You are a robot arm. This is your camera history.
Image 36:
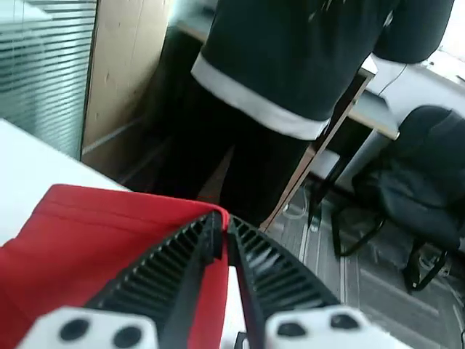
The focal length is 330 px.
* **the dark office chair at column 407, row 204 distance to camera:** 1.74 m
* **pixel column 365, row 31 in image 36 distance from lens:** 0.64 m
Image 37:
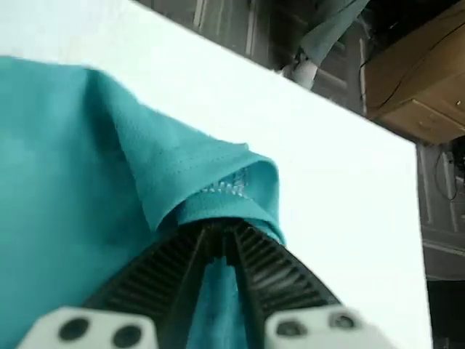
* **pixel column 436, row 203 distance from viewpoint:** 1.72 m
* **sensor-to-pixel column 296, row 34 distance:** 1.48 m
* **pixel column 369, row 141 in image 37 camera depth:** 0.37 m
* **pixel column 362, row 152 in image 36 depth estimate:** 2.07 m
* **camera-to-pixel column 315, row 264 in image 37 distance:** 0.29 m
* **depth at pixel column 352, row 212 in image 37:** 0.33 m
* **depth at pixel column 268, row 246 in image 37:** 0.11 m
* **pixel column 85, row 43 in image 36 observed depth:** 1.20 m
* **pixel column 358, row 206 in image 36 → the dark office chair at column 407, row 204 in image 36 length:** 0.48 m
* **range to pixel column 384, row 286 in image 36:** 1.77 m
